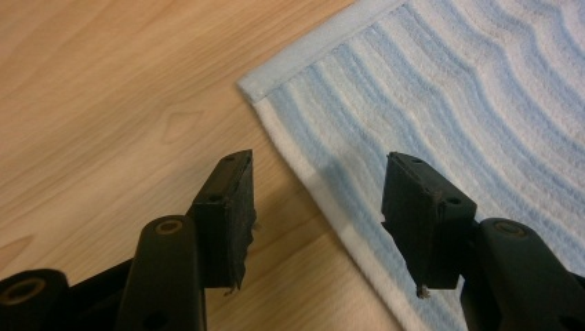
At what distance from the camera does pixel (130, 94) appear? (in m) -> 0.13 metres
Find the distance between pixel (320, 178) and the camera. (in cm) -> 13 centimetres
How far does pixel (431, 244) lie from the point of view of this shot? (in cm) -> 7 centimetres
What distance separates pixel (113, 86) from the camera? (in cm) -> 13 centimetres
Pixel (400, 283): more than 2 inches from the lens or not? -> yes
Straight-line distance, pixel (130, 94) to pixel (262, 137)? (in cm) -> 6 centimetres
